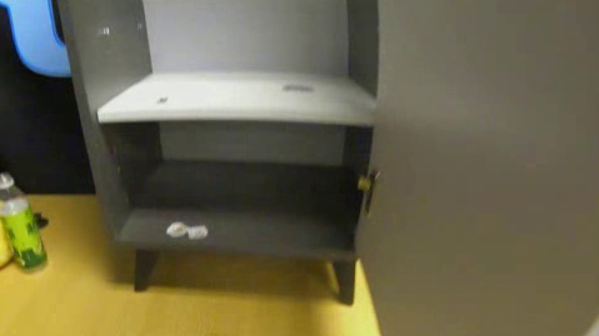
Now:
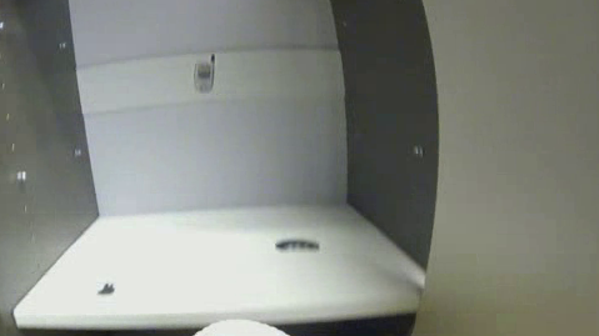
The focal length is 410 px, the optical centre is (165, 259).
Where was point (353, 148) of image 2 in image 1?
[348, 34]
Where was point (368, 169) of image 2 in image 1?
[355, 48]
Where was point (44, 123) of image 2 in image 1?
[118, 3]
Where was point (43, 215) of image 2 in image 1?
[118, 59]
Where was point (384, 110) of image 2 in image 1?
[362, 6]
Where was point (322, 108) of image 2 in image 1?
[326, 5]
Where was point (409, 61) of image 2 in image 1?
out of view
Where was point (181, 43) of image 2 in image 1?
out of view
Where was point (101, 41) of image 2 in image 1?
out of view
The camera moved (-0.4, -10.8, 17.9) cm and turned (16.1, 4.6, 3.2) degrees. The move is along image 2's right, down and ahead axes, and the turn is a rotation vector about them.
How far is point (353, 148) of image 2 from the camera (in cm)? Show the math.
Match in image 1: (348, 34)
Lens distortion: too large to triangulate
Depth by eye ≈ 45.4 cm
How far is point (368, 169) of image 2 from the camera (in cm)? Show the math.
Match in image 1: (355, 48)
Lens distortion: too large to triangulate
Depth by eye ≈ 41.4 cm
